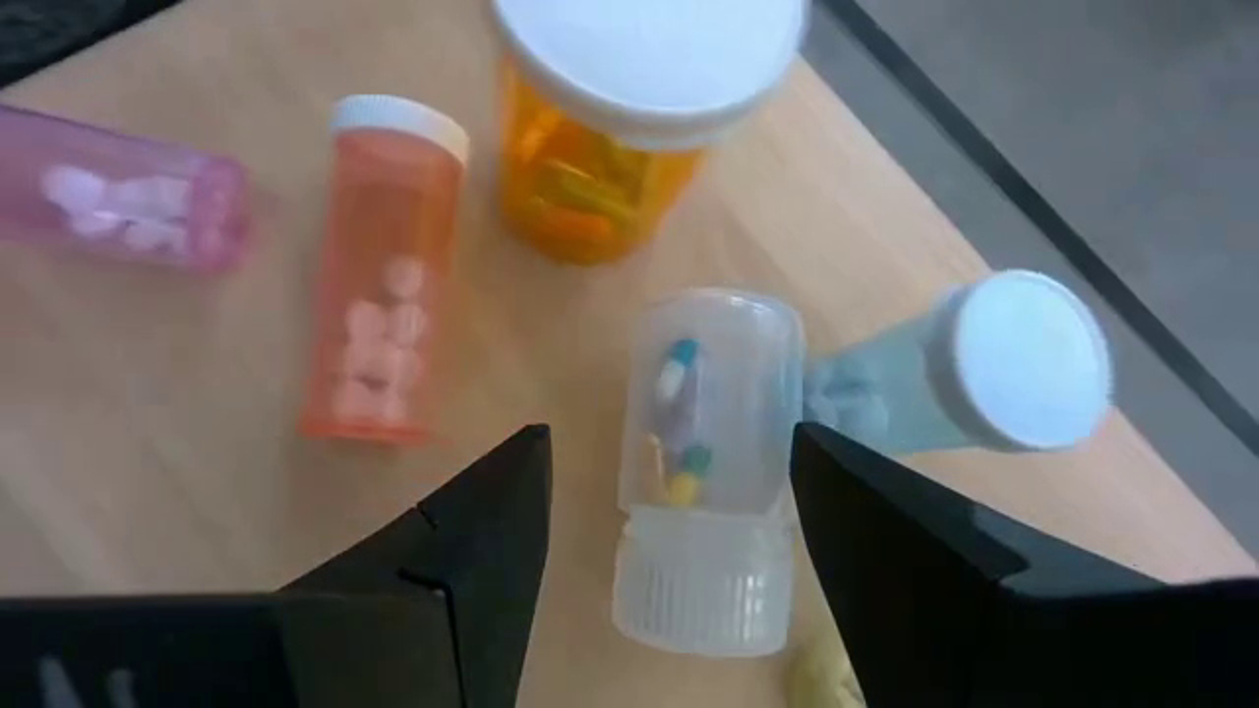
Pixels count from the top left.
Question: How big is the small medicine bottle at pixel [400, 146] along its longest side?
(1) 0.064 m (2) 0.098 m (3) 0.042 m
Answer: (1)

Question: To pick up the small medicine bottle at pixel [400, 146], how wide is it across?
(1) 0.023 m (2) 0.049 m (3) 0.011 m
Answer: (1)

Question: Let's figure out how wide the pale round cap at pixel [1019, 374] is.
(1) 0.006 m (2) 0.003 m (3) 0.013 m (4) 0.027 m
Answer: (4)

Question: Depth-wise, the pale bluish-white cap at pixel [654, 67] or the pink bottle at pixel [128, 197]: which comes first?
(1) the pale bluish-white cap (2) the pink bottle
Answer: (1)

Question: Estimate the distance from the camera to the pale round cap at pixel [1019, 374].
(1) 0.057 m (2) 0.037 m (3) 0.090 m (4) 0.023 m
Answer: (3)

